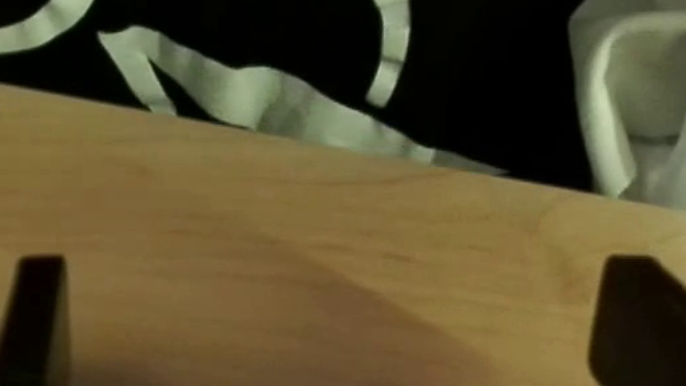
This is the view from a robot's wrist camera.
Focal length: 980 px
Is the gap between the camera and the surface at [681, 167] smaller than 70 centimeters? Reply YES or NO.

YES.

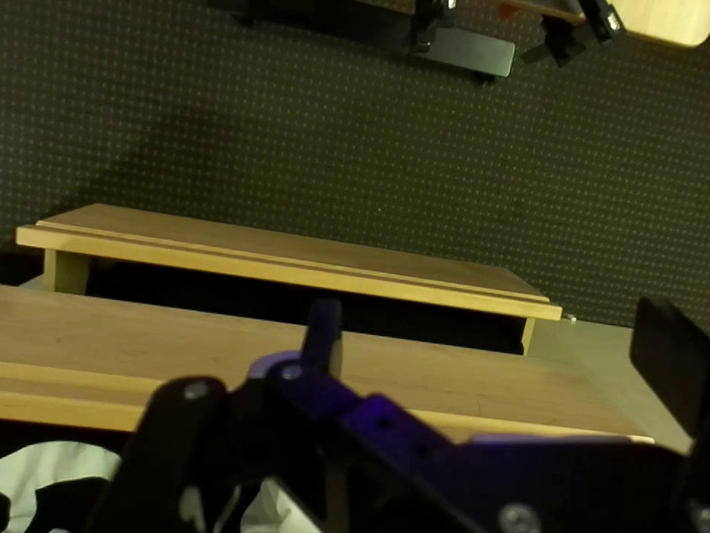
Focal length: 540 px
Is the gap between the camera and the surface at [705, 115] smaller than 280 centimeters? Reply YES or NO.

YES.

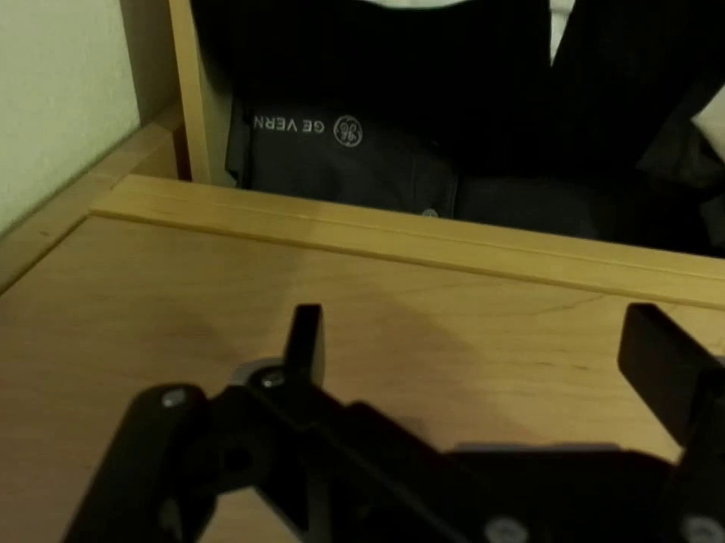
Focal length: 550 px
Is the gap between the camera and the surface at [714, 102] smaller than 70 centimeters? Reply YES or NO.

YES.

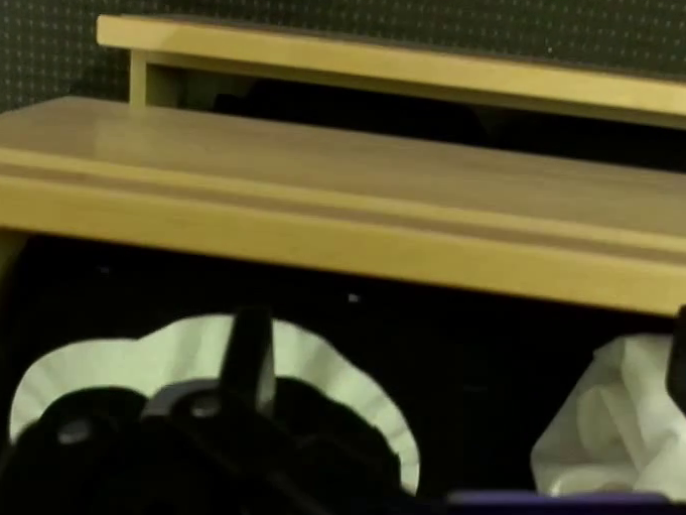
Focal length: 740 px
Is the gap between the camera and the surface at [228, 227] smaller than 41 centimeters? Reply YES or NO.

YES.

